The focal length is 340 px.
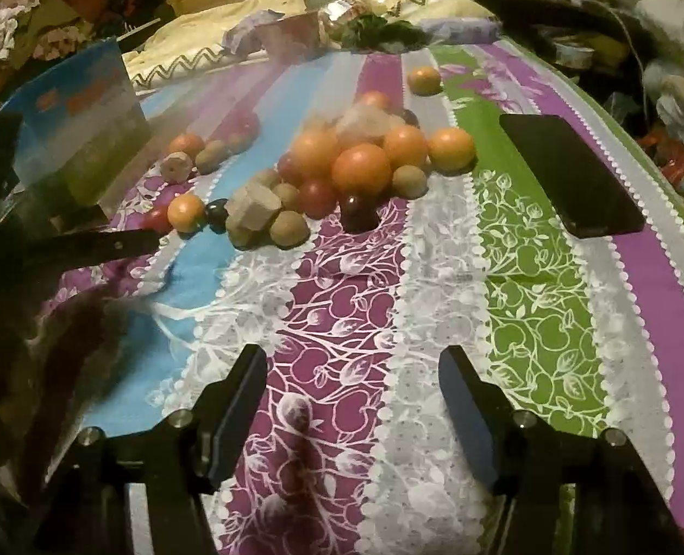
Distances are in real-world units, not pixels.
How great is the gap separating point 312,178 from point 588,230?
0.665 feet

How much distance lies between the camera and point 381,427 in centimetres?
13.6

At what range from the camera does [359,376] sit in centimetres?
15.7

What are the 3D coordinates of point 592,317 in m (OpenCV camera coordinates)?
(0.136, 0.022, 0.143)

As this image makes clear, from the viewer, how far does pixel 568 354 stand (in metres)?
0.137

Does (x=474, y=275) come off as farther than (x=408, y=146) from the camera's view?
No

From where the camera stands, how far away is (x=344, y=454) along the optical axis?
0.429 feet

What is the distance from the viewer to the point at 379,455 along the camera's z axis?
128 millimetres

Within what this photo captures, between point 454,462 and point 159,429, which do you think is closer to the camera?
point 159,429

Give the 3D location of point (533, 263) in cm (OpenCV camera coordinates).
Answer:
(11.3, -0.8, 17.4)

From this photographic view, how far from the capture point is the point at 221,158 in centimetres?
32.2

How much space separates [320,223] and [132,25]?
6.152 ft

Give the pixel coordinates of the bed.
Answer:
[299, 4]

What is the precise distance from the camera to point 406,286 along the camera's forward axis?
185mm

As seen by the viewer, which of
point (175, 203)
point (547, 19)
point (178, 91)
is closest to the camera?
point (175, 203)

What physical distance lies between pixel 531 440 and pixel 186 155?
1.212ft

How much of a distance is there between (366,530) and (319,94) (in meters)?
0.458

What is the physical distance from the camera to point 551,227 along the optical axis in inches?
7.42

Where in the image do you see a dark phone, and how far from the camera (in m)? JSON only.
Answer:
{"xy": [570, 174], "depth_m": 0.209}
